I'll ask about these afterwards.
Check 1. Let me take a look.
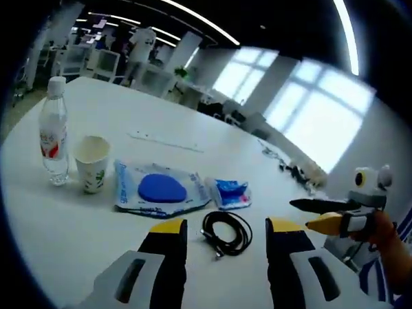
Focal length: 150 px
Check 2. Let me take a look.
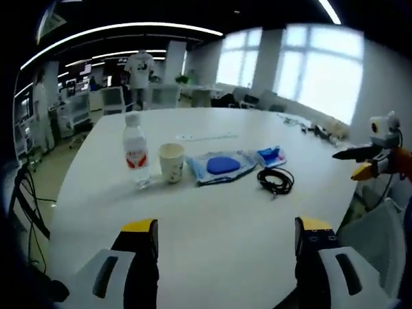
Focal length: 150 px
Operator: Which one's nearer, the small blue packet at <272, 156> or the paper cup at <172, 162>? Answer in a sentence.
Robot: Weighing the small blue packet at <272, 156> against the paper cup at <172, 162> for camera distance, the nearer is the paper cup.
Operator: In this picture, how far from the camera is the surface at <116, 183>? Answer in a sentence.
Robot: Along the camera's viewing axis, the surface at <116, 183> is 32.8 centimetres out.
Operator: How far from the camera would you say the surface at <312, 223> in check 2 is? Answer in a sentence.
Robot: The camera is separated from the surface at <312, 223> in check 2 by 8.4 centimetres.
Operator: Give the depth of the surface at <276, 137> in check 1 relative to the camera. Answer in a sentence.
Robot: The distance between the camera and the surface at <276, 137> in check 1 comes out to 244.8 centimetres.
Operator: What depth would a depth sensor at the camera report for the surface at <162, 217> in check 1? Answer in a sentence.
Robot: The z-distance from the camera to the surface at <162, 217> in check 1 is 24.8 centimetres.
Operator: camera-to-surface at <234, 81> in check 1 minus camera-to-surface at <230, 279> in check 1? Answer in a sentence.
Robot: The distance from the camera to the surface at <234, 81> in check 1 minus the distance to the surface at <230, 279> in check 1 comes out to 344.0 centimetres.
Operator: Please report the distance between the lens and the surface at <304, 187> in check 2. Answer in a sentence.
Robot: The surface at <304, 187> in check 2 appears at a camera distance of 37.5 centimetres.
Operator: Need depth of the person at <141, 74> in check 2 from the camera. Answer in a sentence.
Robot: The person at <141, 74> in check 2 is at a depth of 209.0 centimetres.
